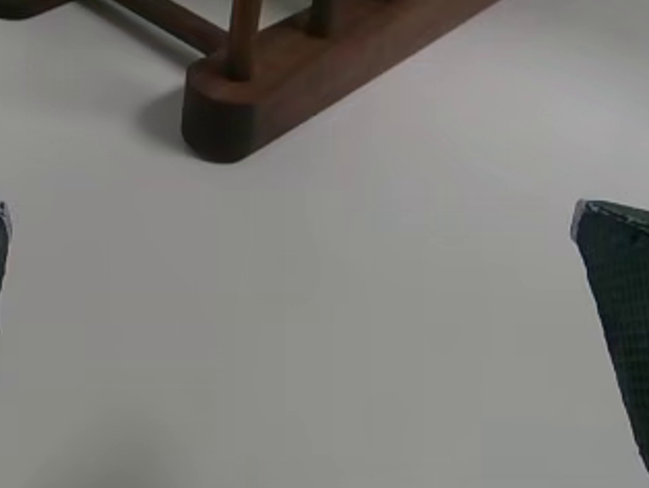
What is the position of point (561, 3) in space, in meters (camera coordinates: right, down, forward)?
(0.093, -0.096, 0.330)

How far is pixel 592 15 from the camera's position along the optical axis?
327mm

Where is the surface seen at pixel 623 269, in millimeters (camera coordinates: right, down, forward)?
(34, 3, 99)

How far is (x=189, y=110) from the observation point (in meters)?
0.217

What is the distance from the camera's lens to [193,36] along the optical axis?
244 mm

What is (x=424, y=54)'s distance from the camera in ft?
0.928

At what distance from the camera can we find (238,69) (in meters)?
0.215

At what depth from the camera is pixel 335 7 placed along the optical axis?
0.238 metres

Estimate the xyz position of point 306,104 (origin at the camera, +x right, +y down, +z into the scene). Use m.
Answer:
(-0.005, -0.041, 0.239)

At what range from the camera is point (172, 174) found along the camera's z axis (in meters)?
0.214

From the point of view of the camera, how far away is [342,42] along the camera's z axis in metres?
0.243

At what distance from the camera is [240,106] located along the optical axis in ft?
0.697
